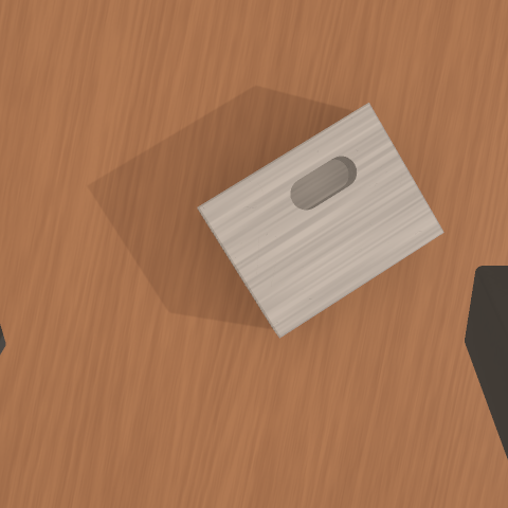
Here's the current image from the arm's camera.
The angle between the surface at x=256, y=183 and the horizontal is 0 degrees.
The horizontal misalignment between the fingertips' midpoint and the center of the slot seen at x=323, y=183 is 4 cm.
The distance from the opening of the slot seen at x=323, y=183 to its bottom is 1 cm.
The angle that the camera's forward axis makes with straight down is 6 degrees.
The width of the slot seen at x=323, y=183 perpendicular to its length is 1 cm.
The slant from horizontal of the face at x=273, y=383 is 0 degrees.
